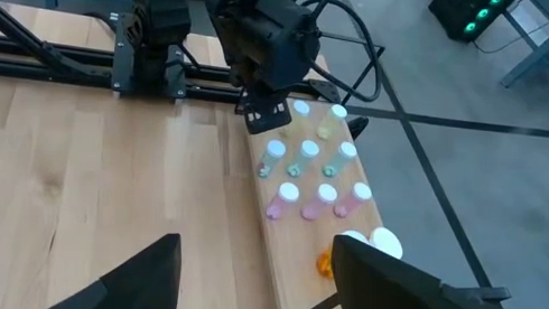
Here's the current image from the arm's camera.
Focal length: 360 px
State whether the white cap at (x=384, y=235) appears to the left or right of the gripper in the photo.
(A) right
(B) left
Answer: (A) right
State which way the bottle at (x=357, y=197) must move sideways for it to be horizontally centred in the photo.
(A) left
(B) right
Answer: (A) left
